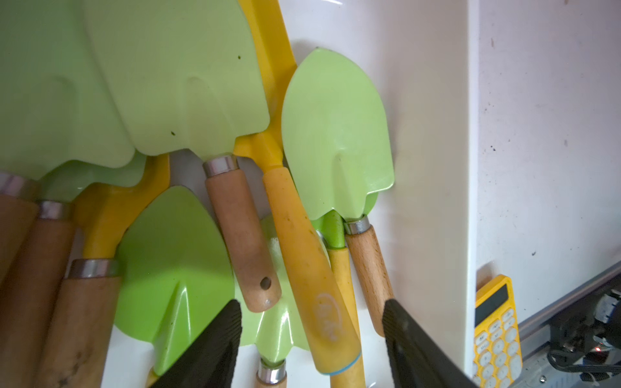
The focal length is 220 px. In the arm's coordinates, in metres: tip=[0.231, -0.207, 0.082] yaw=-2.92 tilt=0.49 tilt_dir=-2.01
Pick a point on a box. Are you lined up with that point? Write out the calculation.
Box: pixel (433, 151)
Where the gripper would land: (304, 299)
Error right in the picture ~ 0.081 m
Error up in the picture ~ 0.069 m
Picture right, in the arm's axes = (cos(yaw), sin(yaw)) = (cos(-2.92), sin(-2.92)) = (-0.976, -0.220)
Picture up, in the arm's axes = (-sin(yaw), cos(yaw)) = (0.220, -0.976)
Move = error right * picture right + error up * picture up = 0.081 * (-0.976, -0.220) + 0.069 * (0.220, -0.976) = (-0.064, -0.085) m
Target = tip + move = (0.231, -0.207) + (-0.064, -0.085) = (0.167, -0.292) m
Length of the move = sqrt((-0.064)**2 + (-0.085)**2) = 0.106 m
Lined up (within 0.02 m)? 0.106 >= 0.02, so no
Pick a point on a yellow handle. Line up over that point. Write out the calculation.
Yellow handle: pixel (302, 251)
Where the gripper would land: (304, 299)
Error right in the picture ~ 0.001 m
Error up in the picture ~ 0.019 m
Picture right, in the arm's axes = (cos(yaw), sin(yaw)) = (cos(-2.92), sin(-2.92)) = (-0.976, -0.220)
Picture up, in the arm's axes = (-sin(yaw), cos(yaw)) = (0.220, -0.976)
Move = error right * picture right + error up * picture up = 0.001 * (-0.976, -0.220) + 0.019 * (0.220, -0.976) = (0.003, -0.019) m
Target = tip + move = (0.231, -0.207) + (0.003, -0.019) = (0.234, -0.226) m
Length of the move = sqrt(0.003**2 + (-0.019)**2) = 0.019 m
Lined up to begin with (within 0.02 m)? 0.019 < 0.02, so yes
